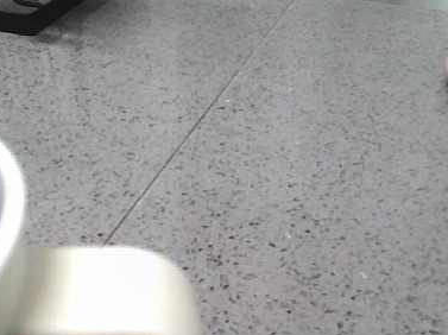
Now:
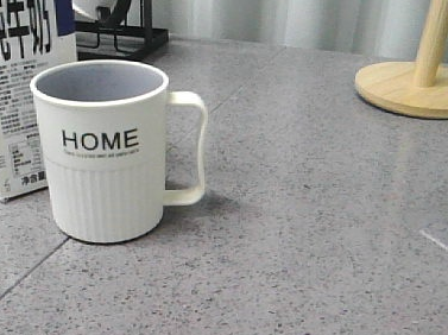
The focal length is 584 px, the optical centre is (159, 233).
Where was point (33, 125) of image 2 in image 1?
out of view
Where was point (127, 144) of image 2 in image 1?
out of view
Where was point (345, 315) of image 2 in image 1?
out of view
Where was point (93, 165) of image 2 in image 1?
out of view
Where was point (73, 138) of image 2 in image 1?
out of view
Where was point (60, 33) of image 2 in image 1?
out of view
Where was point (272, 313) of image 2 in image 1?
out of view
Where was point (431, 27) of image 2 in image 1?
out of view
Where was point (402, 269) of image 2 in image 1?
out of view
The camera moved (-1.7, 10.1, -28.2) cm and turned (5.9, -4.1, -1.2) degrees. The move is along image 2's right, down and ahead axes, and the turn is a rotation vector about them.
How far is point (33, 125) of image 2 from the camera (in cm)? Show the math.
Same point in image 1: out of view, so can't triangulate
Estimated depth ≈ 40.3 cm
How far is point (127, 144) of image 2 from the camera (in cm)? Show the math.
Same point in image 1: out of view, so can't triangulate
Estimated depth ≈ 34.0 cm
